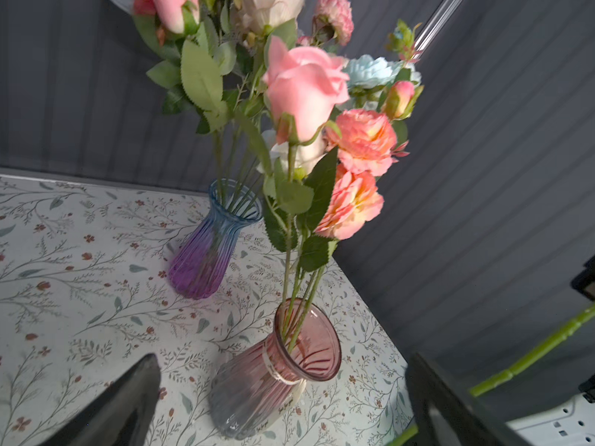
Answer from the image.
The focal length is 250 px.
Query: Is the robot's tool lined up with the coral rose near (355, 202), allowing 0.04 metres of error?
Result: nope
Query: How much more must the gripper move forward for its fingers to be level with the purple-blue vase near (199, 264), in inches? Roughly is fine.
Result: 12 inches in the pointing direction.
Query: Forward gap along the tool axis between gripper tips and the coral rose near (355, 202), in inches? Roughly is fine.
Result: Roughly 6 inches.
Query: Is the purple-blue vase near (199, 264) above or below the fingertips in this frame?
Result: In the frame, the purple-blue vase near (199, 264) is above the fingertips.
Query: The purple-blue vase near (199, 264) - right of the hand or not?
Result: nope
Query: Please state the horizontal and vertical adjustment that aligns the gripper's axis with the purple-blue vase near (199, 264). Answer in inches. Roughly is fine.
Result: It's 6 inches to the left and 7 inches down in the gripper's frame.
